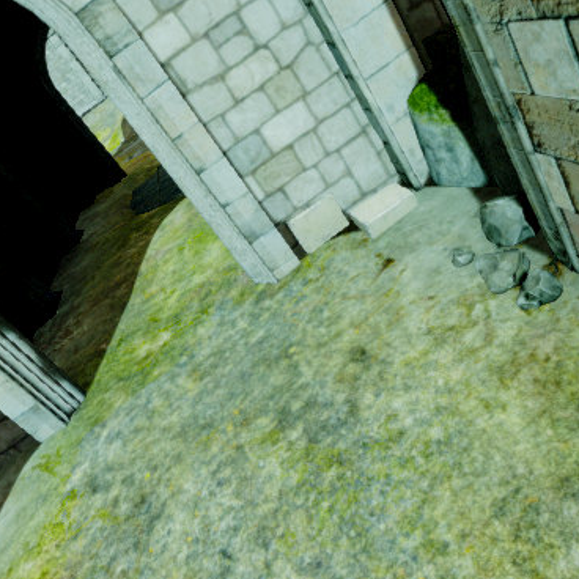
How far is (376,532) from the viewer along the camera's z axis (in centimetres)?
297

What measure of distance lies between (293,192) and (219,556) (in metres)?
3.30

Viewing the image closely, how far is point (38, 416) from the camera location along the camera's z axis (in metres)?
5.57

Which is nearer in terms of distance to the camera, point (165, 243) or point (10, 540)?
point (10, 540)

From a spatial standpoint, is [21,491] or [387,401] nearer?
[387,401]

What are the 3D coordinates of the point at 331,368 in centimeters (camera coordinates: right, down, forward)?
(32, 60, 411)

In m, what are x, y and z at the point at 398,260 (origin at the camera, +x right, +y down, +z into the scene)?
(0.98, -0.29, 4.61)

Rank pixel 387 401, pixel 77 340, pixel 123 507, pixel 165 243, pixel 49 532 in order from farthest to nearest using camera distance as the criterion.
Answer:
1. pixel 165 243
2. pixel 77 340
3. pixel 49 532
4. pixel 123 507
5. pixel 387 401

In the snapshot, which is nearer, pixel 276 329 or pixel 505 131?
pixel 505 131

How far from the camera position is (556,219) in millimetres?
3183

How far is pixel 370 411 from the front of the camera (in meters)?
3.58

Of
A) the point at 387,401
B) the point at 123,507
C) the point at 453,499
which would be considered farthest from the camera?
the point at 123,507

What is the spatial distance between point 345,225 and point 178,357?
91.7 inches

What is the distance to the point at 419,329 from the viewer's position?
387 cm

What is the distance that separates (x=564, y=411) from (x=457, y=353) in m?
0.77

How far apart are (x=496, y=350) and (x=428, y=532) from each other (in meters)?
1.19

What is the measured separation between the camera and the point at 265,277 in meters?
5.66

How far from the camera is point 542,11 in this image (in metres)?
2.07

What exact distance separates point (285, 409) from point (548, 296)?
2.05 meters

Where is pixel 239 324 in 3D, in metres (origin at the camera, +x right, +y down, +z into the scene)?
(-0.54, 0.34, 5.42)

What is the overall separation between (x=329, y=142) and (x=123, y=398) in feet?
11.5

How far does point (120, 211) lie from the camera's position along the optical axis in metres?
12.3

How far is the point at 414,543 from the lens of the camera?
9.25ft
